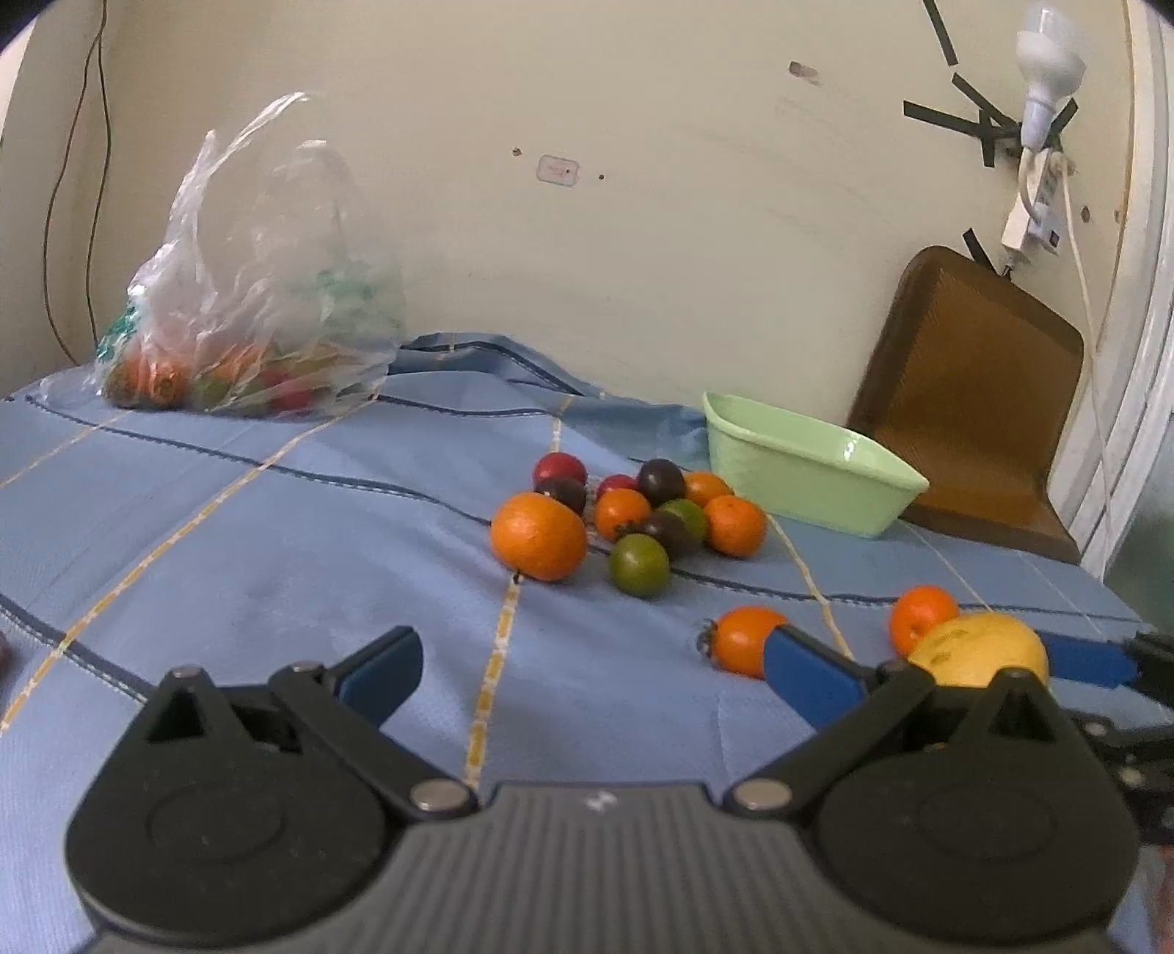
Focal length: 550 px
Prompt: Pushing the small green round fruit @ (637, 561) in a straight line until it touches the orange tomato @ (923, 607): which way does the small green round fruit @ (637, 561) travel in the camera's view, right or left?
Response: right

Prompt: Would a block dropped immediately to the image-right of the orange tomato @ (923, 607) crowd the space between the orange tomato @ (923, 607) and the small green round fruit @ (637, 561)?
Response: no

